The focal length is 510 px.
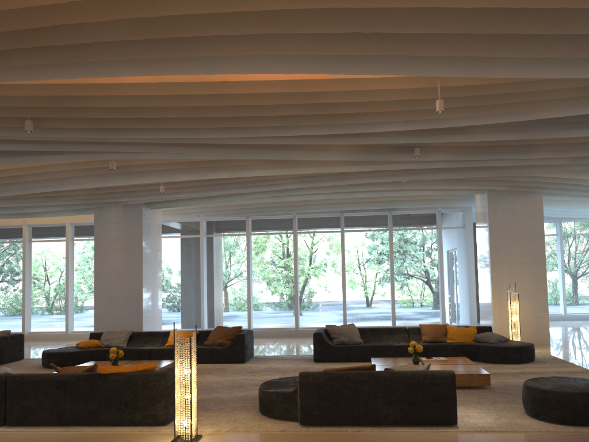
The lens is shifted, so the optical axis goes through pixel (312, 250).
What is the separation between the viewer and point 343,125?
6.72m

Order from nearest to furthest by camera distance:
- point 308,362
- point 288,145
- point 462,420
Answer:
point 462,420 < point 288,145 < point 308,362

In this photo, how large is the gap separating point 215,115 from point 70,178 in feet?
16.1

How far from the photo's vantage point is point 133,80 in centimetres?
591

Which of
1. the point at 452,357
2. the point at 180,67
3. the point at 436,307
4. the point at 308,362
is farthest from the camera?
the point at 436,307

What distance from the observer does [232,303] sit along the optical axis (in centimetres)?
1501

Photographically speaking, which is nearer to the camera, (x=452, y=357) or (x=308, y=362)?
(x=452, y=357)

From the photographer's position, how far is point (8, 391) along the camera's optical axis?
227 inches

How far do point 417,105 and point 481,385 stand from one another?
3.90 meters

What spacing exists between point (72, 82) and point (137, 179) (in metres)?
3.89

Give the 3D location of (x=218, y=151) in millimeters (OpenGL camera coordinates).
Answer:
(-1403, 1476, -7624)

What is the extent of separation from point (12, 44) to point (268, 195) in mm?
7242

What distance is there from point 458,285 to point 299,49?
1117 centimetres

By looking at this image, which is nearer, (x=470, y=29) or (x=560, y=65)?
(x=470, y=29)

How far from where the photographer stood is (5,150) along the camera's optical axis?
776cm

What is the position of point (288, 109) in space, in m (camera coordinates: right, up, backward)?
(-0.30, 1.77, -6.43)

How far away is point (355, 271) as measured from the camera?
14.8m

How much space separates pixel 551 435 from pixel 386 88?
4162 mm

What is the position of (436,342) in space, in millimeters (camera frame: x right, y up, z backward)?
(2424, -1789, -9960)

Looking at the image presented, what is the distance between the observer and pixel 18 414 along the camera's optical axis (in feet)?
18.8

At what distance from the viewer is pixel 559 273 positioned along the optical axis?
1796cm

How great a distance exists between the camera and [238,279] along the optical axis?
49.3 feet
